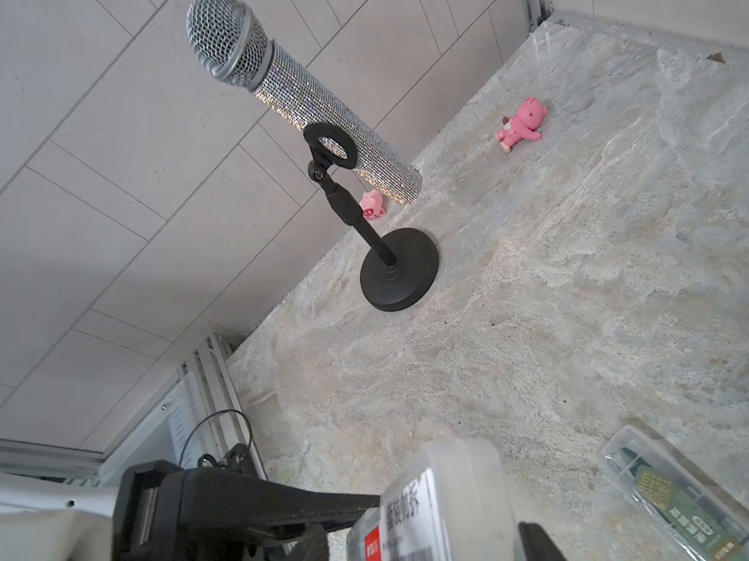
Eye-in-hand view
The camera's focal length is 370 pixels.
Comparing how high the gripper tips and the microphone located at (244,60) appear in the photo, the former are lower.
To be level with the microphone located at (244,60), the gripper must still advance 0.26 m.
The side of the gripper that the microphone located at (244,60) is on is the left.
